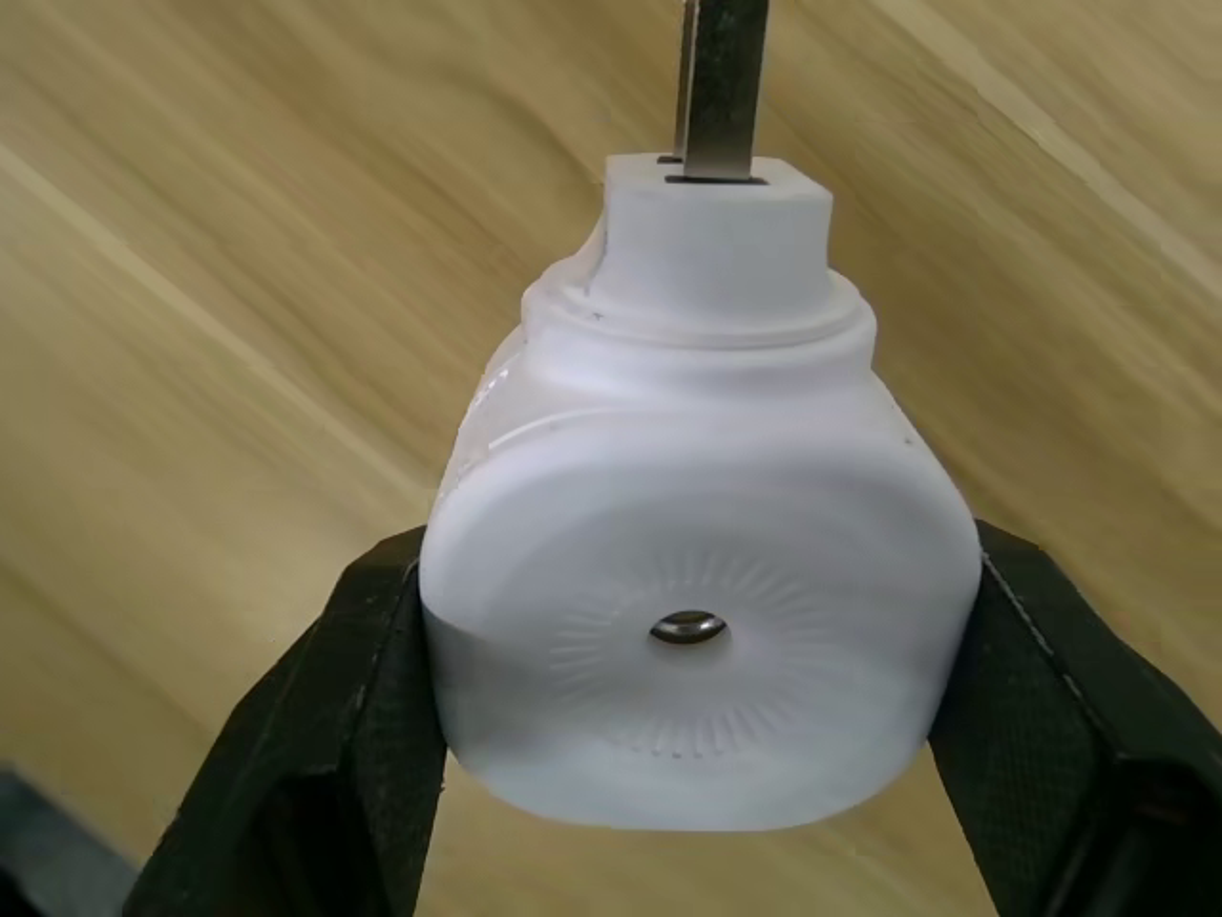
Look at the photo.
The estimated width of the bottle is 5 centimetres.
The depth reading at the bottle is 7 centimetres.
